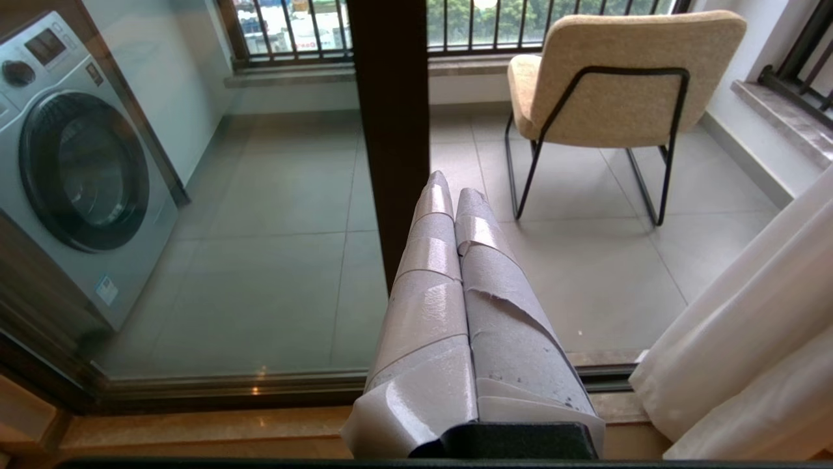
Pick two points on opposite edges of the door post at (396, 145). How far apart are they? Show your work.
True span ≈ 8.4 cm
Opposite edges: (366, 147), (429, 144)
Apparent span = √((429 − 366)² + (147 − 144)²) = 63 px
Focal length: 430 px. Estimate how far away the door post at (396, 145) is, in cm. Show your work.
Depth = focal length × true span / apparent span = 430 × 8.4 / 63 = 57.3 cm
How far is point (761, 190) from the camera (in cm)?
180.7
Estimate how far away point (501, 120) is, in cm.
223.1
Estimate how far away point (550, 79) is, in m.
1.295
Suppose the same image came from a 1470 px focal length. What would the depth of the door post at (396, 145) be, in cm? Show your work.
Depth = focal length × true span / apparent span = 1470 × 8.4 / 63 = 196.0 cm
